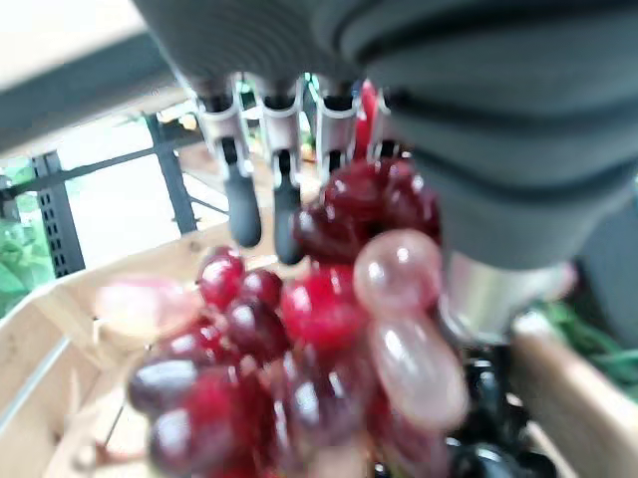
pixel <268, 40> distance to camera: 69 mm
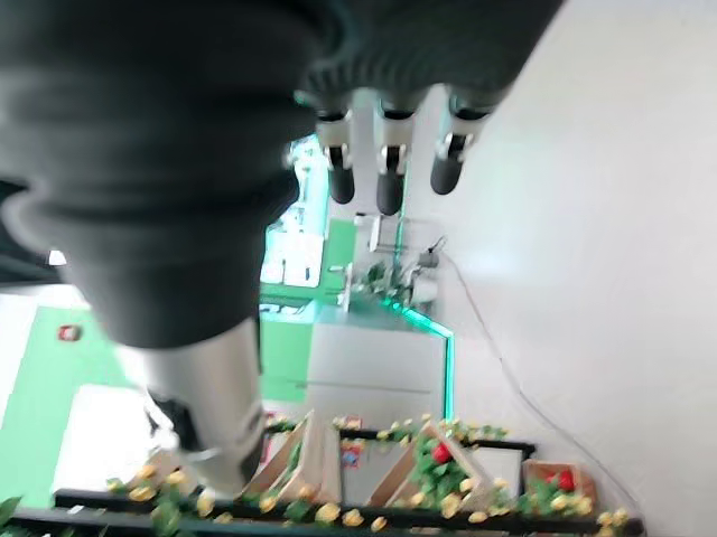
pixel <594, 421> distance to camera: 1097 mm
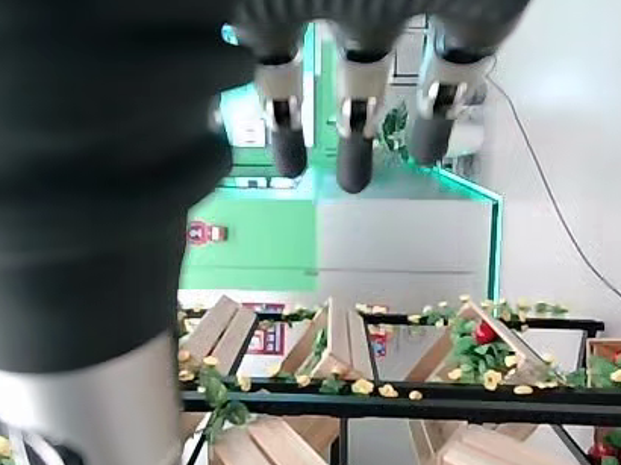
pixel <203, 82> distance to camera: 70 mm
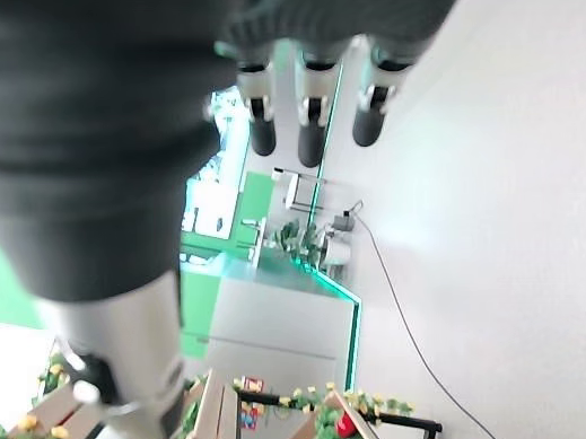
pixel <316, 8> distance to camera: 91 mm
